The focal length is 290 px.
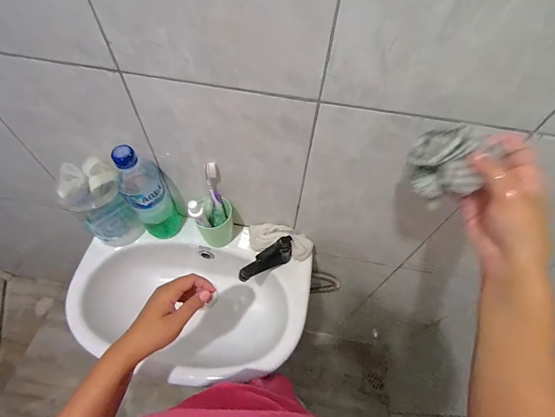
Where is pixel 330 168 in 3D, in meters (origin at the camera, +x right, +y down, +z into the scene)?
(0.080, -0.060, 0.441)

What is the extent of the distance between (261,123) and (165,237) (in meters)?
0.345

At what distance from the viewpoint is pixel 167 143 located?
1.535ft

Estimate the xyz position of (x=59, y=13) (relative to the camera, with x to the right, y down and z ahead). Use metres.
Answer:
(-0.303, -0.270, 0.409)

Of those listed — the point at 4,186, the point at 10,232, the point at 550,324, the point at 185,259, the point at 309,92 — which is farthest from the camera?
the point at 10,232

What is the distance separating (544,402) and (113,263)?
636mm

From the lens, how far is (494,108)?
1.030 ft

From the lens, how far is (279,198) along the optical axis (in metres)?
0.533

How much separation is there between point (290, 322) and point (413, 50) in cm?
44.7

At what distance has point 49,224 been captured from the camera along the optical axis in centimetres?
144.7

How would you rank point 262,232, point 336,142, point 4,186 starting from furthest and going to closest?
1. point 4,186
2. point 262,232
3. point 336,142

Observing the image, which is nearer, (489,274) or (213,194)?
(489,274)

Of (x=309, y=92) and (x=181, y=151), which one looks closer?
(x=309, y=92)

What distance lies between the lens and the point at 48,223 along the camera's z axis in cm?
144.3

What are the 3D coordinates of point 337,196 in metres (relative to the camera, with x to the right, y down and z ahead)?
(0.102, -0.021, 0.500)

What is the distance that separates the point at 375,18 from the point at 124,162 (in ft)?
1.213

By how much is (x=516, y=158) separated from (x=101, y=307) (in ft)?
2.189

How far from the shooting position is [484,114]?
1.050ft

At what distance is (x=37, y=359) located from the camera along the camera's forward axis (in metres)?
1.260

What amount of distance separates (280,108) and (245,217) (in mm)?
275

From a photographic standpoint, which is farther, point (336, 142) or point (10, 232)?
point (10, 232)

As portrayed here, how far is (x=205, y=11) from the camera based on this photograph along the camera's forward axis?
29.0cm

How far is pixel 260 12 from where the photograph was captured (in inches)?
11.06
